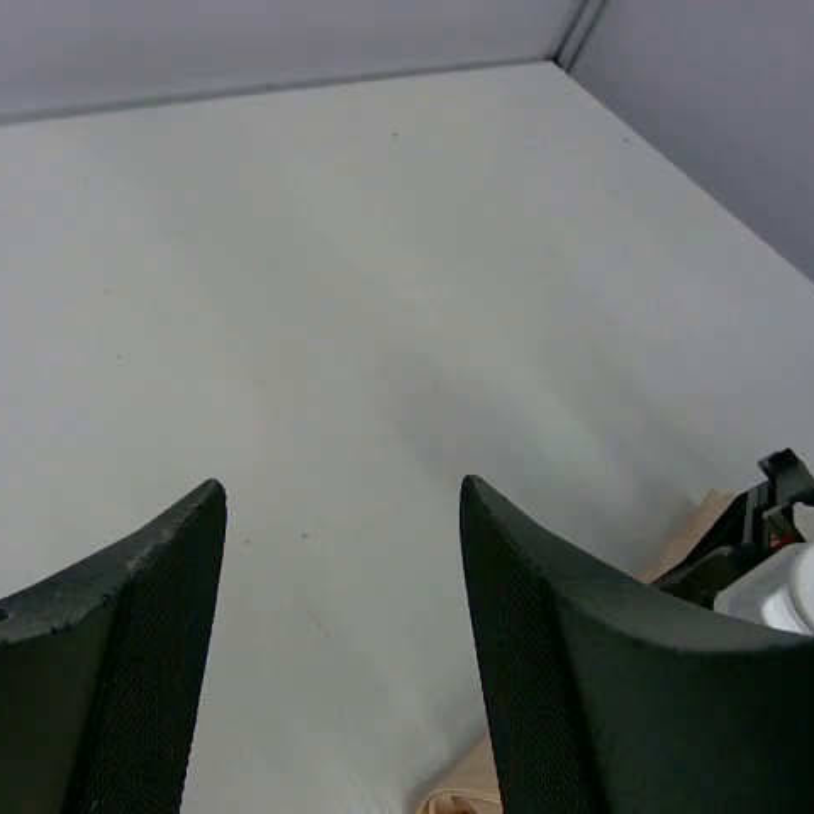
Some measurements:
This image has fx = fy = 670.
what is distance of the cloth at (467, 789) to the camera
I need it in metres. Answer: 0.265 m.
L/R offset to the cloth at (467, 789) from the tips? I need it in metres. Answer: 0.051 m to the right.
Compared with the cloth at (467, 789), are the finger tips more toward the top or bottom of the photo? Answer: Top.
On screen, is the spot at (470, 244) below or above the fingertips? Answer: Above.
